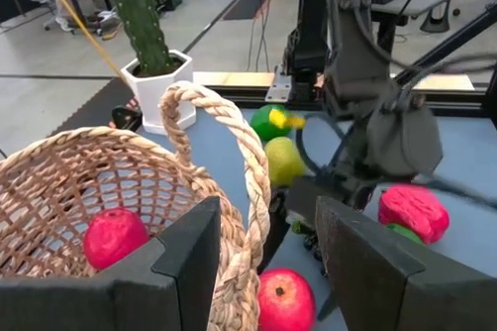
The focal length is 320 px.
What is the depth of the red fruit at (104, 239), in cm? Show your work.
Physical span ~ 7.7 cm
Edges: (85, 253), (138, 217)
Span in the image = sqrt((138 - 85)**2 + (253 - 217)**2) = 64 px
Depth = focal length * physical span / span in the image = 320 * 7.7 / 64 = 38.5 cm
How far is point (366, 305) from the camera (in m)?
0.07
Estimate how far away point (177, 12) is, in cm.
446.7
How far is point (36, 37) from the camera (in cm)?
440.0
